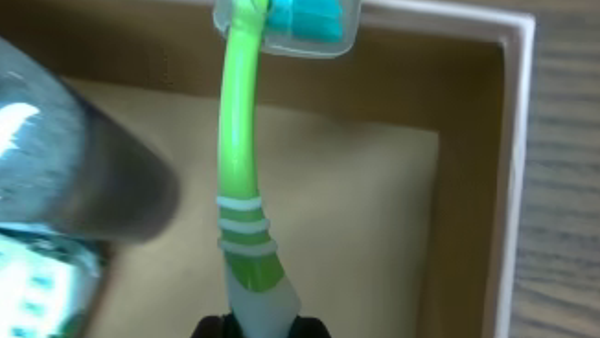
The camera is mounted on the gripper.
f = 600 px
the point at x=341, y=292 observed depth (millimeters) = 219
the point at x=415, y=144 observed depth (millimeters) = 228
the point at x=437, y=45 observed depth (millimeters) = 146
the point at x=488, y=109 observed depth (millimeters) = 149
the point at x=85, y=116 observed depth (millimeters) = 144
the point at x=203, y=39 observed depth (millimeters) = 169
